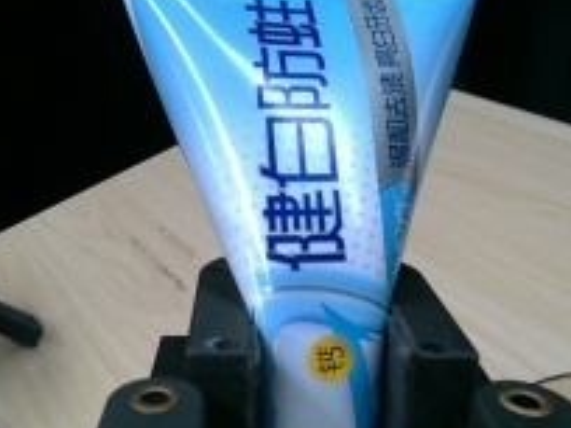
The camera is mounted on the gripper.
quick q: pixel 281,356 under 3.5 centimetres from the cam? Answer yes or no.
=> No.
pixel 197,152 vs pixel 135,214, which is further away
=> Pixel 135,214 lies farther out.
Camera distance of pixel 96,236?
=> 49.5 centimetres from the camera.
Is it pixel 508,155 or pixel 264,40 that's closer to the camera?
=> Pixel 264,40 is the nearer one.
From this vantage point, how far off is pixel 555,79?
=> Its depth is about 137.2 centimetres.
